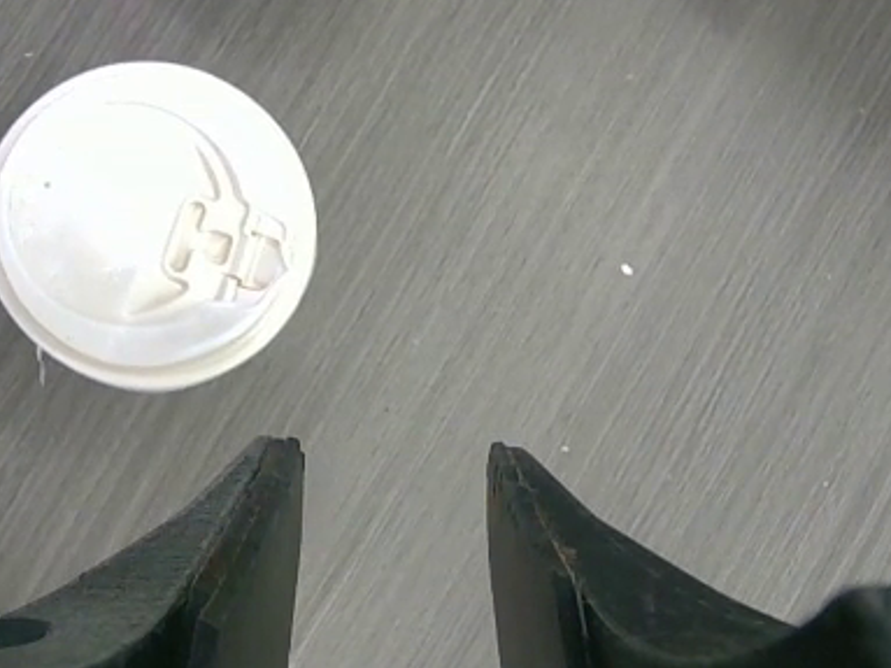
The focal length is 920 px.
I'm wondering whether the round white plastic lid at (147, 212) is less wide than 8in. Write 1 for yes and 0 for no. 1
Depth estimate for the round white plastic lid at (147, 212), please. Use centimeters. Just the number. 24.2
